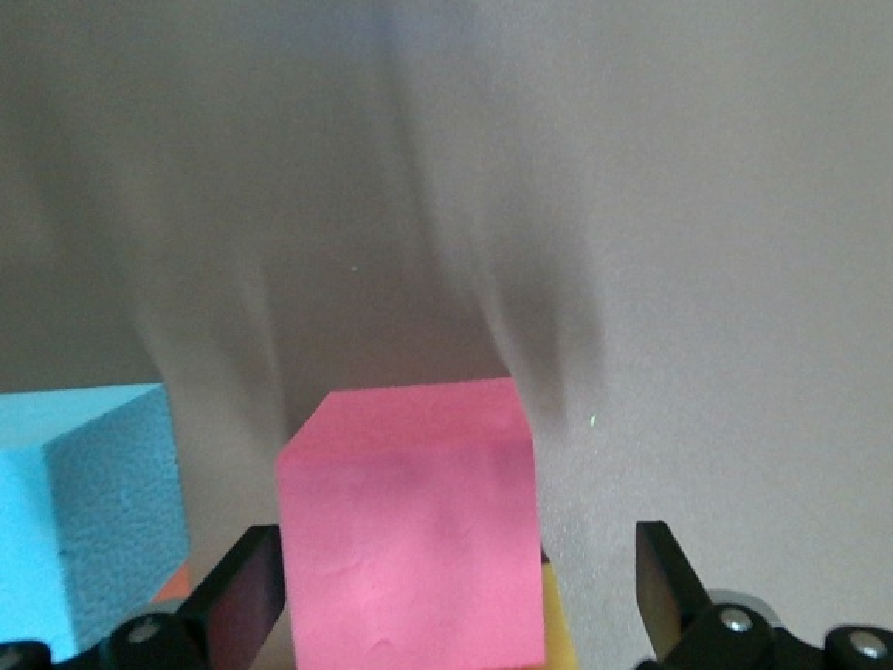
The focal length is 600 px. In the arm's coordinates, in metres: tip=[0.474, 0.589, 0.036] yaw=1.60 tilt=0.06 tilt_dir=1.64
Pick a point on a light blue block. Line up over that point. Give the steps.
Light blue block: pixel (95, 540)
Where the gripper would land: (460, 529)
Error right in the picture ≈ -0.091 m
Error up in the picture ≈ 0.006 m
Picture right, in the arm's axes = (cos(yaw), sin(yaw)) = (cos(1.60), sin(1.60)) = (-0.029, 1.000)
Picture up, in the arm's axes = (-sin(yaw), cos(yaw)) = (-1.000, -0.029)
Move = error right × picture right + error up × picture up = -0.091 × (-0.029, 1.000) + 0.006 × (-1.000, -0.029) = (-0.003, -0.091) m
New position = tip + move = (0.474, 0.589) + (-0.003, -0.091) = (0.471, 0.498) m
Length of the move = √((-0.003)² + (-0.091)²) = 0.091 m
Lined up to begin with (within 0.02 m)? 0.091 ≥ 0.02, so no
